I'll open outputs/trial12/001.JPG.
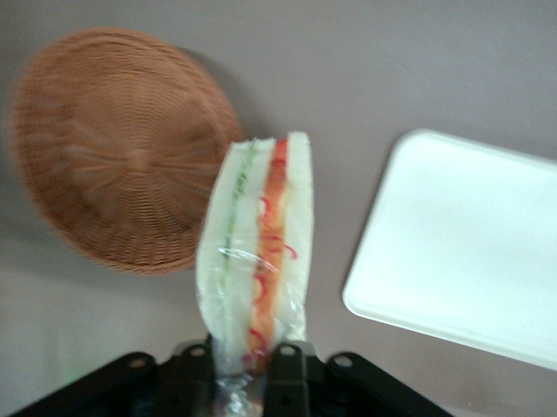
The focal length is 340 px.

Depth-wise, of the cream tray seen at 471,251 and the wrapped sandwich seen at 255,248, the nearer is the wrapped sandwich.
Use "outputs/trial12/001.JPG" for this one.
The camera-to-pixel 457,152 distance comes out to 15.6 inches.
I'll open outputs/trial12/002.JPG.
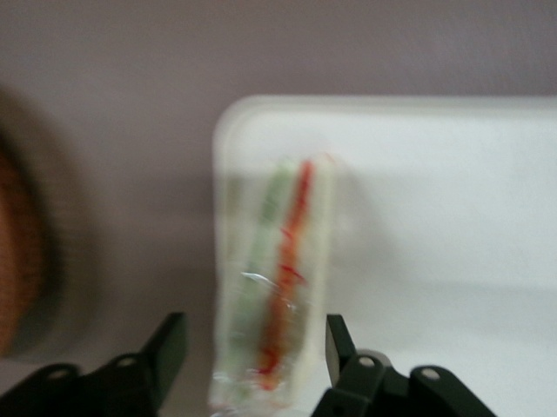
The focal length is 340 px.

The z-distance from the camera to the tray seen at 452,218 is 8.6 inches.
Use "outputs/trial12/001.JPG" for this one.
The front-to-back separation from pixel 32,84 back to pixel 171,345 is 6.7 inches.
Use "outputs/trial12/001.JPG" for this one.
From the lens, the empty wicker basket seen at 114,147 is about 17.3 inches away.
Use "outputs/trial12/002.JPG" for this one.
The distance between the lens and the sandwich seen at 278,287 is 8.5 inches.
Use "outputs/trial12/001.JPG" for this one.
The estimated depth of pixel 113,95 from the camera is 16.4 inches.
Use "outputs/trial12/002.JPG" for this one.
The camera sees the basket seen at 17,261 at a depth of 10.5 inches.
